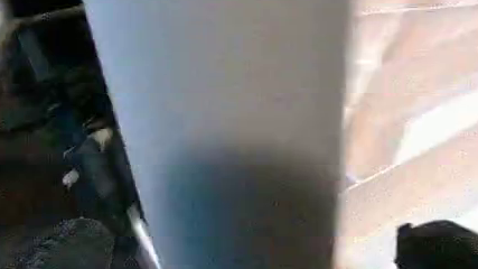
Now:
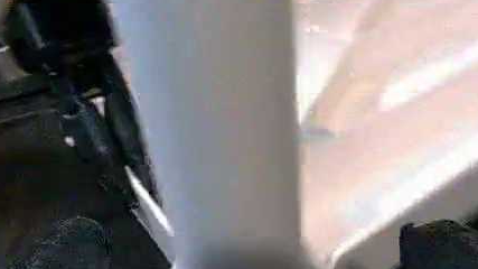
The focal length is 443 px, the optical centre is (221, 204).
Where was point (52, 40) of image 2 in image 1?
[55, 71]
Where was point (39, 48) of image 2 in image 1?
[42, 78]
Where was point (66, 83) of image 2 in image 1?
[69, 114]
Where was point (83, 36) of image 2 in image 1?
[90, 68]
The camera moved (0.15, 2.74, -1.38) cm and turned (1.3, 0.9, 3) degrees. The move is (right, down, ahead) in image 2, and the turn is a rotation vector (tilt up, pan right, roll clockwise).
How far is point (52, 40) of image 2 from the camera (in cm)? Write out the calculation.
In image 1: (55, 71)
Lens distortion: small
Corrected for the turn = (55, 71) rotated by (-1.3, -0.9, -3) degrees = (42, 90)
Parallax in y = 90 - 40 = 50 px
Pixels from centre = 90 - 204 = -114 px
Depth = (focal length * move down - pixels from centre * move ahead) / parallax = (443 * 2.74 - (-114) * (-1.38)) / 50 = (1213.82 - 157.32) / 50 = 1056.5 / 50 = 21.1 cm
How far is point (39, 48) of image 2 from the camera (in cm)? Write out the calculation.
In image 1: (42, 78)
Lens distortion: small
Corrected for the turn = (42, 78) rotated by (-1.3, -0.9, -3) degrees = (29, 98)
Parallax in y = 98 - 48 = 50 px
Pixels from centre = 98 - 204 = -106 px
Depth = (focal length * move down - pixels from centre * move ahead) / parallax = (443 * 2.74 - (-106) * (-1.38)) / 50 = (1213.82 - 146.28) / 50 = 1067.54 / 50 = 21.4 cm
